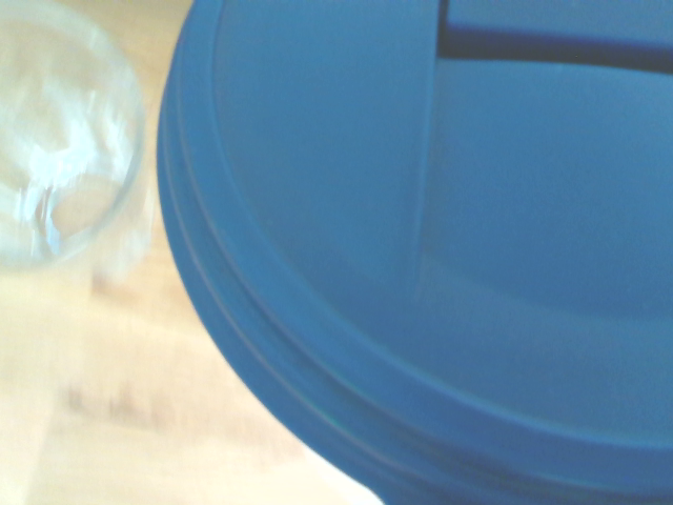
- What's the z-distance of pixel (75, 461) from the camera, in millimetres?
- 342mm
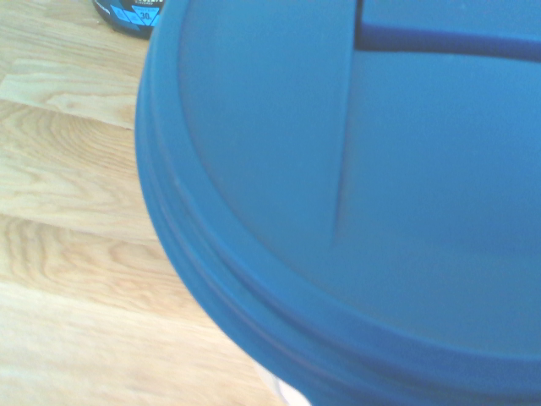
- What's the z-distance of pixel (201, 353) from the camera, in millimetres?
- 375mm
